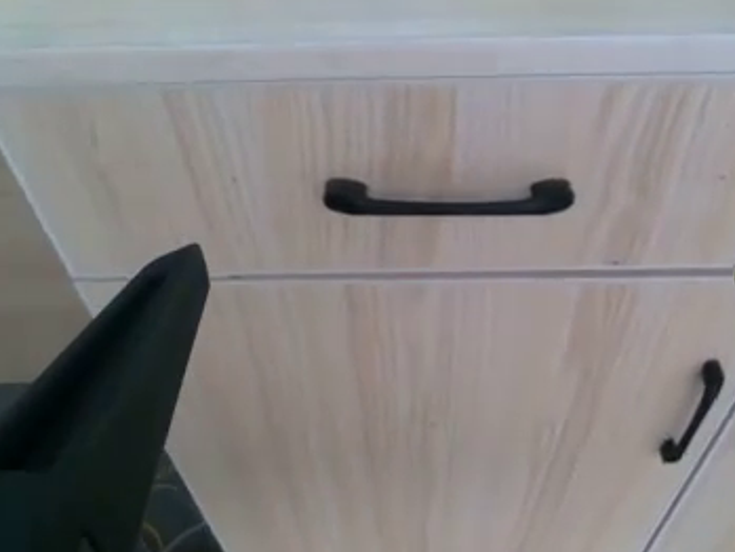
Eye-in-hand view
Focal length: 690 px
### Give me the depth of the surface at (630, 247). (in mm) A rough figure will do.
411

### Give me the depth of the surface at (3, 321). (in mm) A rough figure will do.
1303

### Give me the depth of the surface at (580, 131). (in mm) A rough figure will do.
344

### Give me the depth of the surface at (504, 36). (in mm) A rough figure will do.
318

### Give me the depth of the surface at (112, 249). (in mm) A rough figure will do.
416

